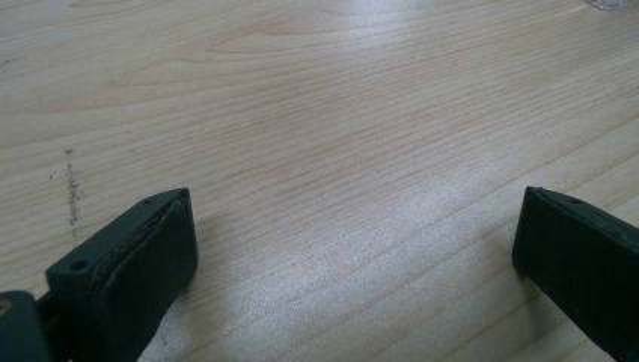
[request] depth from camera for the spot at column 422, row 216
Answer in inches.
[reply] 4.1 inches
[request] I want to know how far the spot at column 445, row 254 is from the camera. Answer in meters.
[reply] 0.100 meters
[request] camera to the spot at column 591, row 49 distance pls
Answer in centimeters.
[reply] 13.7 centimeters
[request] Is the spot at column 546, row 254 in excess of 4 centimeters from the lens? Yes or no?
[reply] yes
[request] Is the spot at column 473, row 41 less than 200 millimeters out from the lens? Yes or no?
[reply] yes
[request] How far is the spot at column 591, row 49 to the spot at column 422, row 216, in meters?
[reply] 0.110 meters
